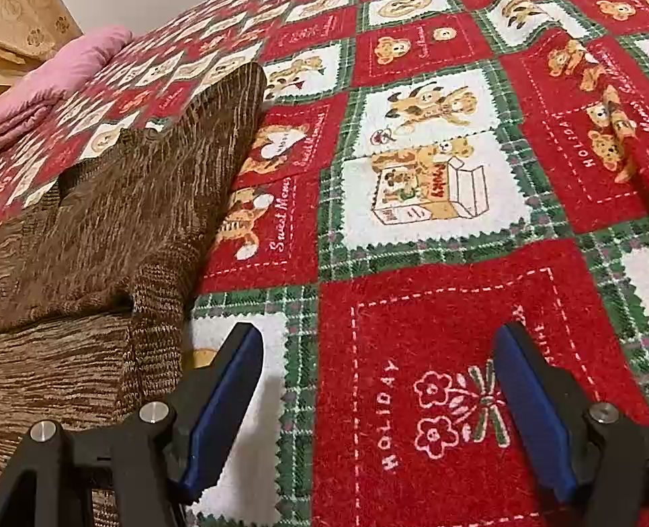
Input: Quick one: the red teddy-bear blanket near (439, 295) or the brown sweater near (89, 242), which is farther out from the camera? Format: JSON
Output: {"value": "brown sweater"}
Input: Is the point at (170, 205) located more distant from the camera compared to the point at (187, 460)? Format: JSON
Output: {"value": true}
Input: What's the straight distance from the brown sweater near (89, 242) over to the red teddy-bear blanket near (439, 295) (centimeters)? Format: JSON
Output: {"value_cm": 24.5}
Input: In this picture, how far from the camera is the point at (213, 78) (centimeters)? Format: JSON
Output: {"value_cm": 39.8}
Input: Work out how far the point at (170, 205) is from the point at (187, 460). (in centimeters) Format: JSON
Output: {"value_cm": 18.4}
Input: Distance of the point at (211, 117) from the lens (centimeters)? Format: JSON
Output: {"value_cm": 27.9}
